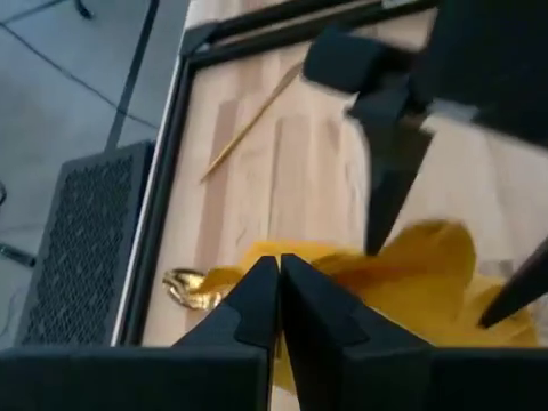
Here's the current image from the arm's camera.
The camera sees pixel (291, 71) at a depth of 0.50 m.
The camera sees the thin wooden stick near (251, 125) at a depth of 0.48 m.
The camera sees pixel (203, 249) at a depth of 0.42 m.
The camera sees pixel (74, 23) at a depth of 2.42 m.
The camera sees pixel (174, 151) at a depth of 0.50 m.
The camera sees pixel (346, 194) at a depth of 0.40 m.
